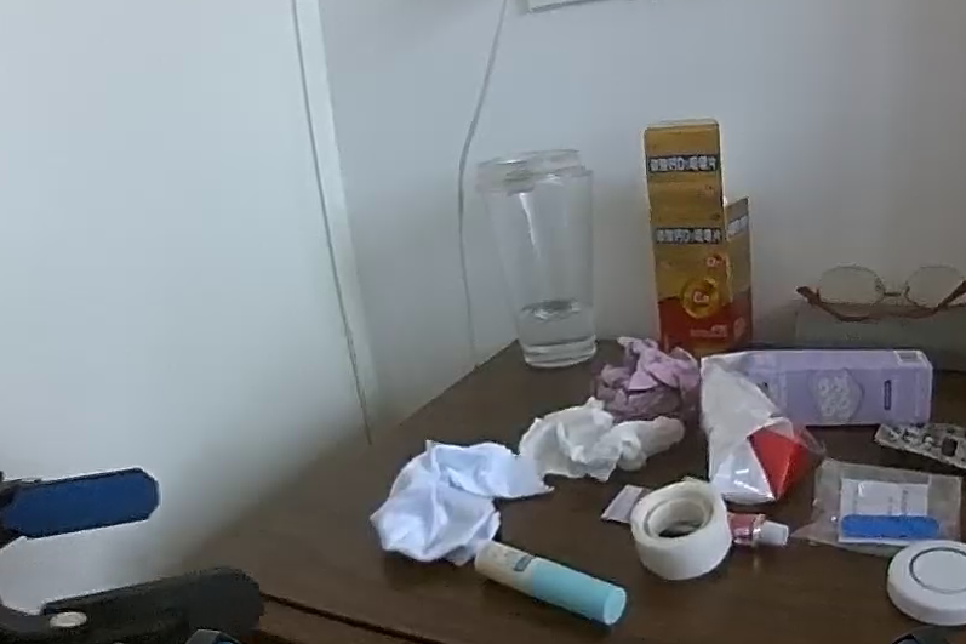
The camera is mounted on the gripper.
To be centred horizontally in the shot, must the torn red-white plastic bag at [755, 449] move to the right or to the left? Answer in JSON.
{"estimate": "left"}
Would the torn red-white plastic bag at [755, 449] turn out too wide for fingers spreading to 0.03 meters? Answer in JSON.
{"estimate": true}
